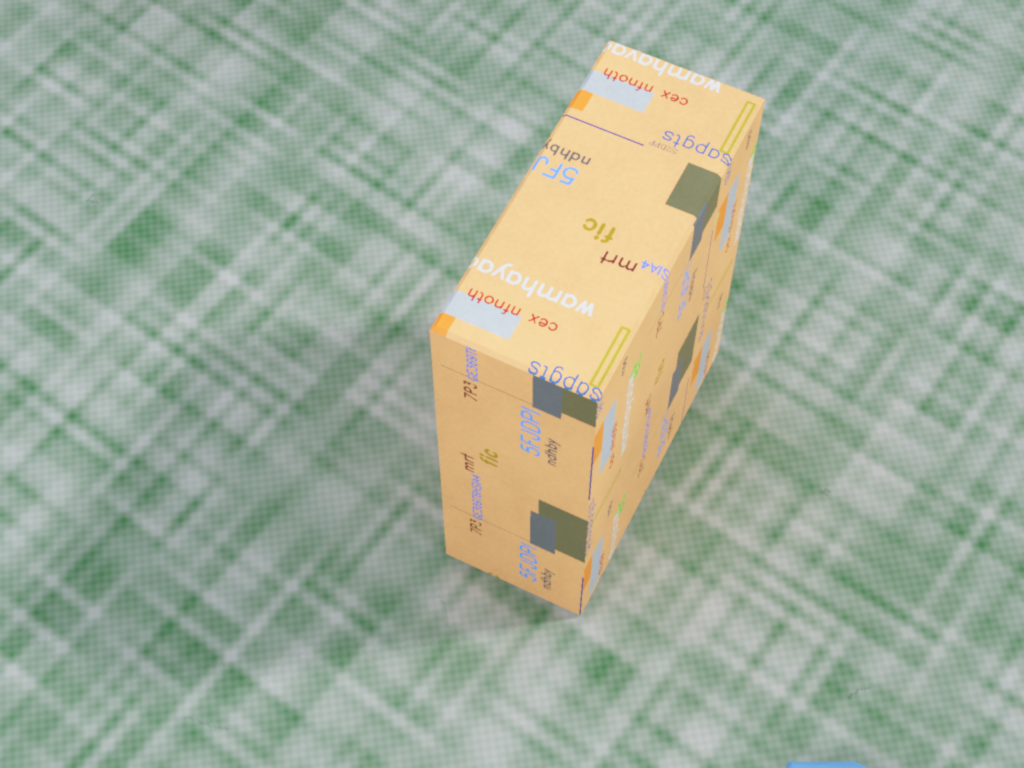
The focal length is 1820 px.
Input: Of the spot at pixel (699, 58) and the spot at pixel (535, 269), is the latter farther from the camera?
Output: no
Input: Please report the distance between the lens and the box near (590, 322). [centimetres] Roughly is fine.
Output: 30 cm
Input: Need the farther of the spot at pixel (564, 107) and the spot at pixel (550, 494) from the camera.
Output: the spot at pixel (564, 107)
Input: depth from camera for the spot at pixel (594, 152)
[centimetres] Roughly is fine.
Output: 32 cm
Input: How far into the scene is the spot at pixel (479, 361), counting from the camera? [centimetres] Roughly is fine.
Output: 30 cm
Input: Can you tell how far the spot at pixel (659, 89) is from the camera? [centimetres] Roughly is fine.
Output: 33 cm
